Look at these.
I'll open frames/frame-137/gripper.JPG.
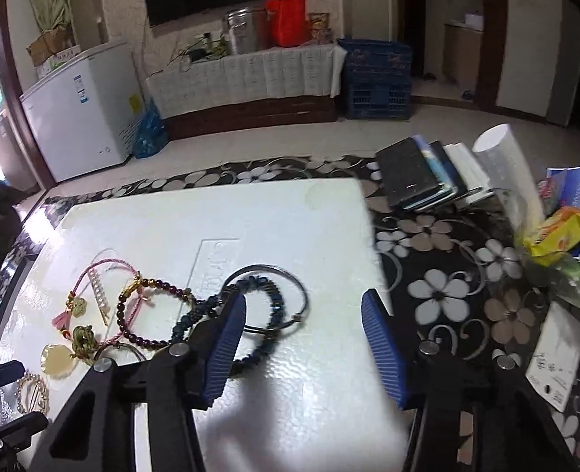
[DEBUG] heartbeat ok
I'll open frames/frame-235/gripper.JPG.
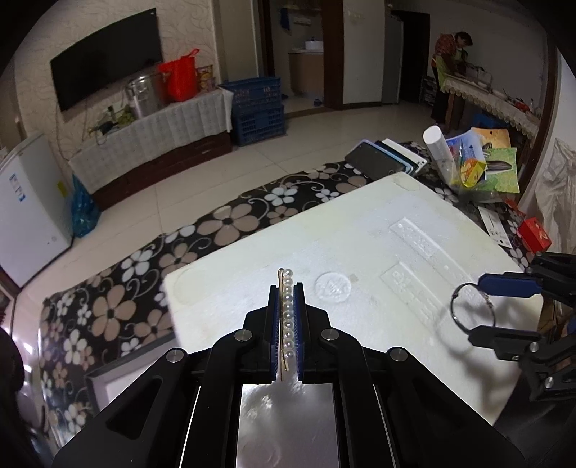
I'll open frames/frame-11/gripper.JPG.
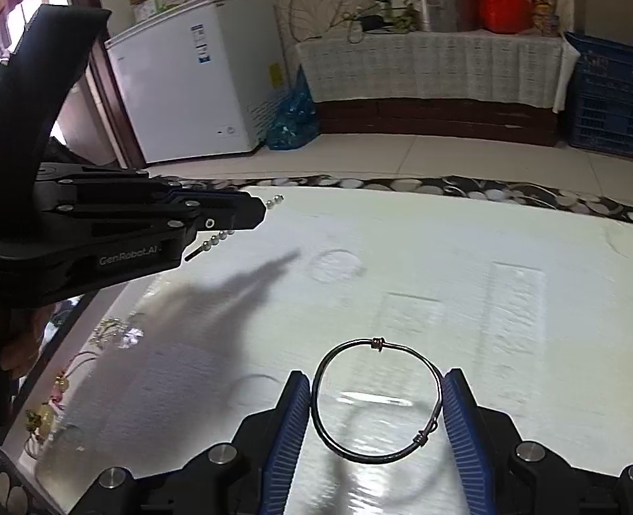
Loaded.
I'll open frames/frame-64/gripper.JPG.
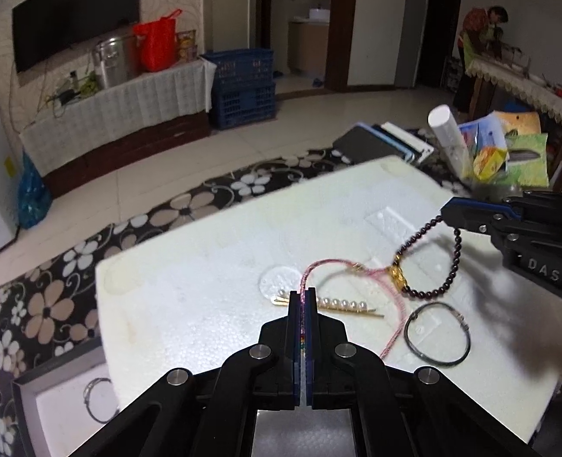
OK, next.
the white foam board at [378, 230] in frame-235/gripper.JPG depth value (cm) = 21.2
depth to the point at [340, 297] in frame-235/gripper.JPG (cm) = 16.7
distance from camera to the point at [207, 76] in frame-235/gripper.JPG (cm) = 115.1
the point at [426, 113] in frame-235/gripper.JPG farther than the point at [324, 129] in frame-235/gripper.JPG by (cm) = 71.1
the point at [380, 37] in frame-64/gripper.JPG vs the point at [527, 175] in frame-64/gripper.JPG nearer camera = point at [527, 175] in frame-64/gripper.JPG
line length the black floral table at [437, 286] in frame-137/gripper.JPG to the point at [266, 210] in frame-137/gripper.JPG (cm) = 18.8
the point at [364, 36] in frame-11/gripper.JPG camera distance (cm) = 145.0
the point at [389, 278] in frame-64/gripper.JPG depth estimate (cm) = 16.9
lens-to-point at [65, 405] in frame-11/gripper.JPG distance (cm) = 19.1
